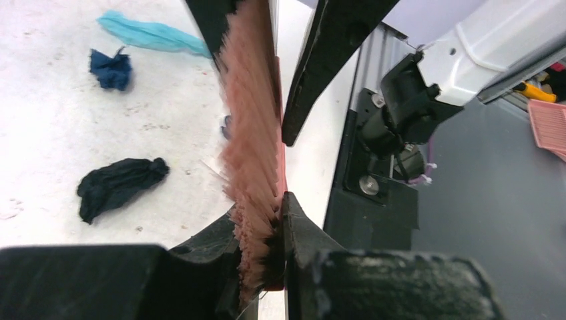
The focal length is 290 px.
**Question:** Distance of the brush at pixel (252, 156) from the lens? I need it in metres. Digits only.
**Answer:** 0.098

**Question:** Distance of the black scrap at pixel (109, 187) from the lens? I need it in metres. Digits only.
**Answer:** 0.284

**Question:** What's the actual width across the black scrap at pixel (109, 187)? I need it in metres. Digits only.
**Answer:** 0.040

